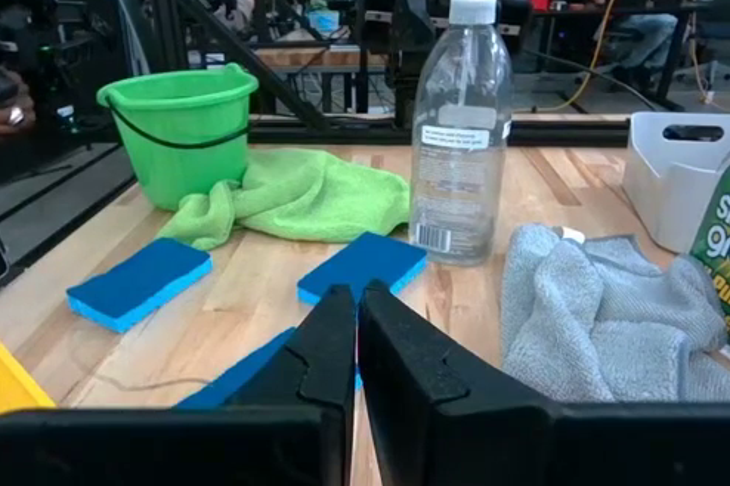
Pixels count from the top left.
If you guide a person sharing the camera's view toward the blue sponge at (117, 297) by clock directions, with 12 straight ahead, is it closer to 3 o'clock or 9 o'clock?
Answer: 9 o'clock
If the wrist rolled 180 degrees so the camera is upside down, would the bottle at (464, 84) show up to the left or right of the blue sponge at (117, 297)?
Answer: left
